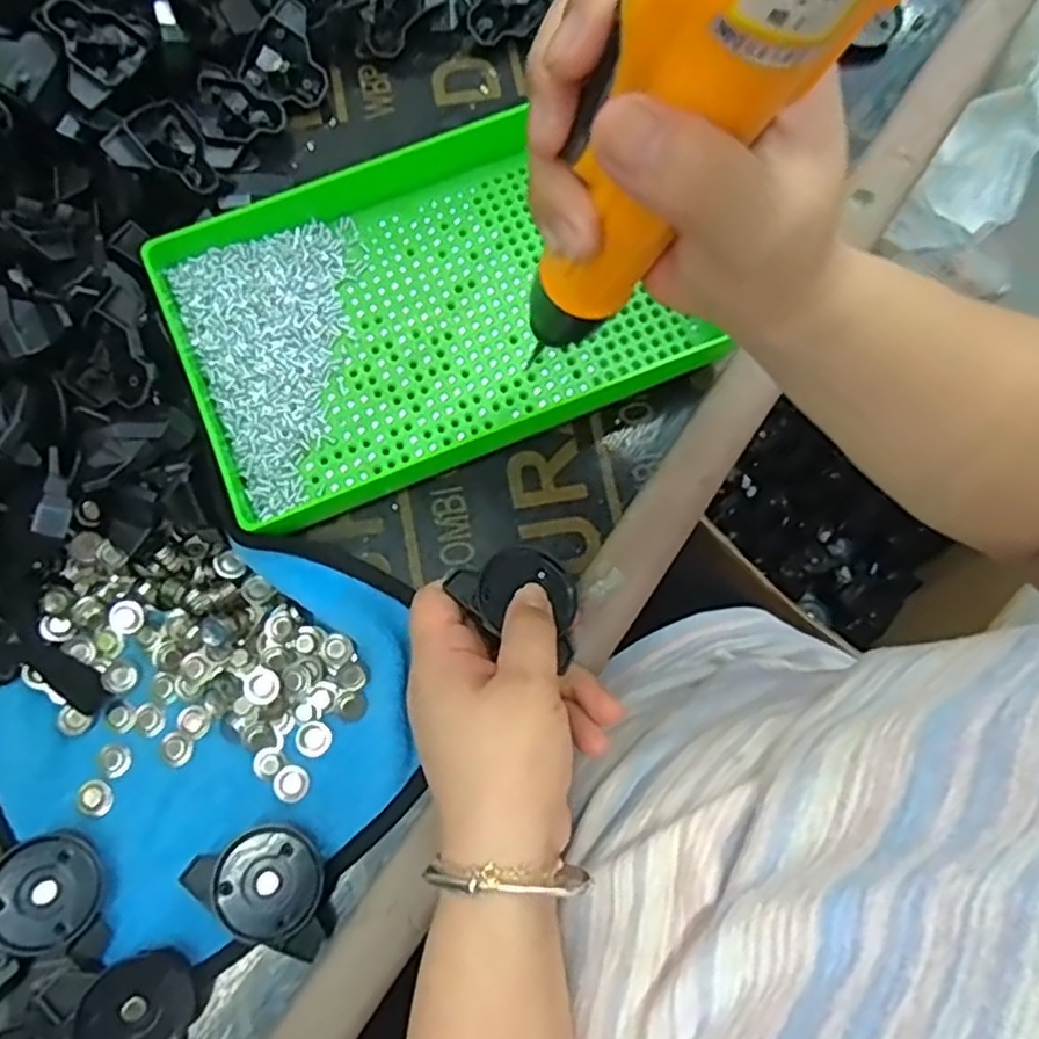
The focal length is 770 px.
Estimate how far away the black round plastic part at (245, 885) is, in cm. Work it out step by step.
Endpoints: (180, 883), (325, 883)
Actual size ≈ 6.0 cm
Size in the image = 325 - 180 = 145 px
Distance from the camera = focal length · actual size / size in the image = 770 · 6.0 / 145 = 31.9 cm
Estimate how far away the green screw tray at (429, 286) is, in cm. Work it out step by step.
Endpoints: (235, 516), (724, 334)
Actual size ≈ 25.1 cm
Size in the image = √((724 - 235)² + (516 - 334)²) = 522 px
Distance from the camera = focal length · actual size / size in the image = 770 · 25.1 / 522 = 37.0 cm
